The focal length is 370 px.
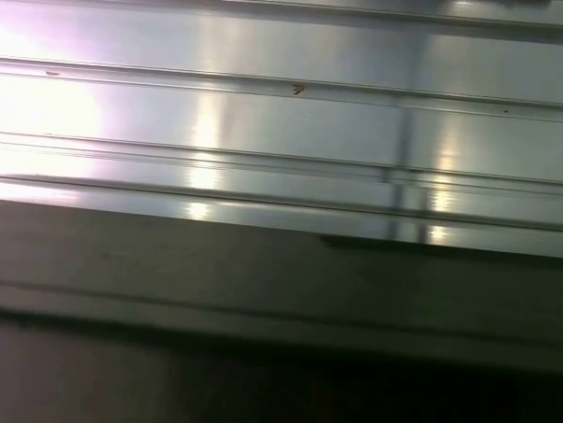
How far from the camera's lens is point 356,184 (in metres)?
0.21

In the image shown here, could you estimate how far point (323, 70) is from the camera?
0.646 ft

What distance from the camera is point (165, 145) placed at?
0.669 feet

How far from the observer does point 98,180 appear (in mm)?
214

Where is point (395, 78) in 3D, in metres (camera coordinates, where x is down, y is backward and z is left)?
(-0.070, -0.195, -0.060)

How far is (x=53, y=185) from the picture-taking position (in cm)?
21.8

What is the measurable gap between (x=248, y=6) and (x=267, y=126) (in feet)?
0.21

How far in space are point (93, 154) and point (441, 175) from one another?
0.19 m

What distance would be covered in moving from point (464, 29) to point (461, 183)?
81 millimetres

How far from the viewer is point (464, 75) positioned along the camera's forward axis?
0.19 m

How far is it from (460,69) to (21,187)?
256 millimetres

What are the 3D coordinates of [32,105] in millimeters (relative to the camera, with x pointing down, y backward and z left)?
(-58, -205, 138)

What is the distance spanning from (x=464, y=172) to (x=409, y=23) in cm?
8.4

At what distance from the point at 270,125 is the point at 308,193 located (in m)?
0.04

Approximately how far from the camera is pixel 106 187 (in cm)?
21.6

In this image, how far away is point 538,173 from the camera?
19.2cm

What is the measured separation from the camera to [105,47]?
0.663ft

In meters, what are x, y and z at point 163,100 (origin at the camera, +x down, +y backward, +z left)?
(-0.060, -0.203, 0.064)
